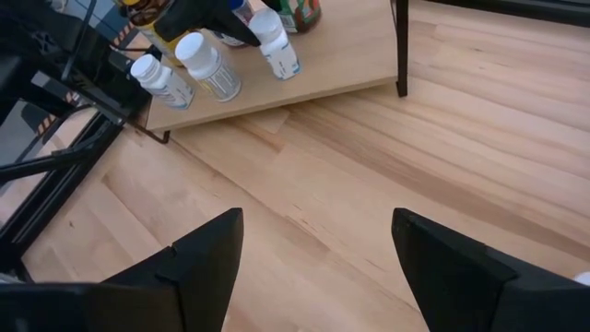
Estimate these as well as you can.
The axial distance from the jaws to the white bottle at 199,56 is 30.6 centimeters.
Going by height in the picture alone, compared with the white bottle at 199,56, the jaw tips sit lower.
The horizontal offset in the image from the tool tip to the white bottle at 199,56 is 12.9 centimeters to the left.
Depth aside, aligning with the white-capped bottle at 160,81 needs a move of 20.0 centimeters to the left and 2.1 centimeters up.
